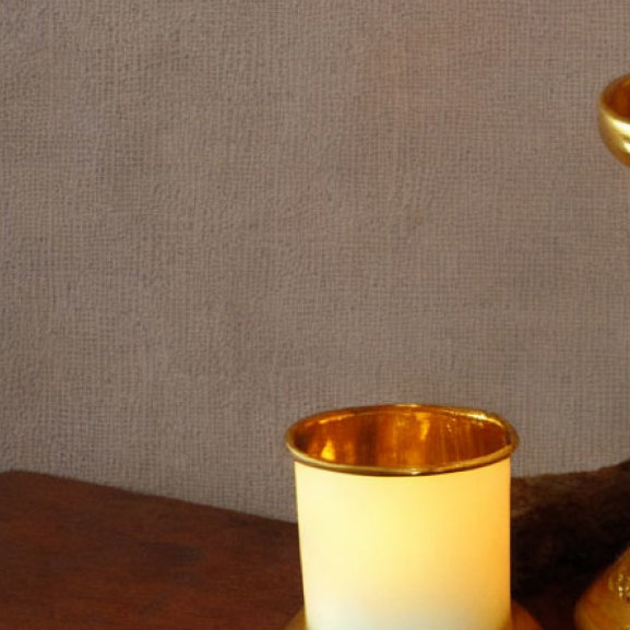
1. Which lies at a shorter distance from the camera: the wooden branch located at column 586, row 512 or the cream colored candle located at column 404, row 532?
The cream colored candle
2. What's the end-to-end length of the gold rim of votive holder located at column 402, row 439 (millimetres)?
~85 mm
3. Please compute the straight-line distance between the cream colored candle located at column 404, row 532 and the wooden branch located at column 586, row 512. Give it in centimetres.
~13.8 cm
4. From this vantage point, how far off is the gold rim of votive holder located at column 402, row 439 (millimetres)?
~837 mm
